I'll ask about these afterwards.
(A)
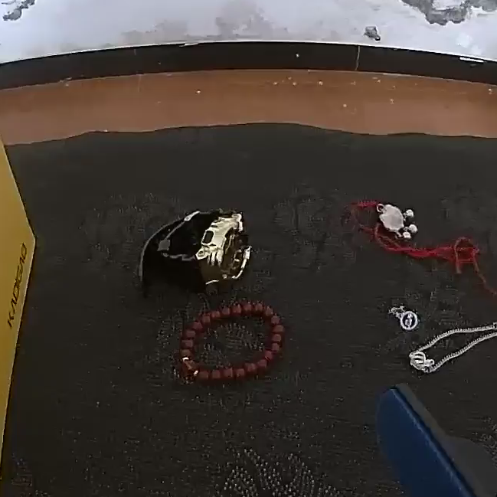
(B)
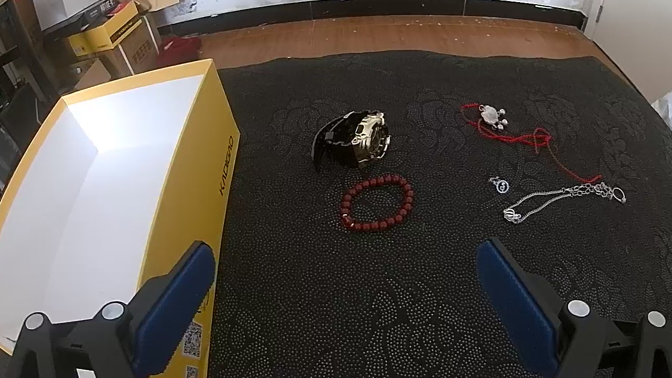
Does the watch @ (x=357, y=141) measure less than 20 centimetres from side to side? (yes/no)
yes

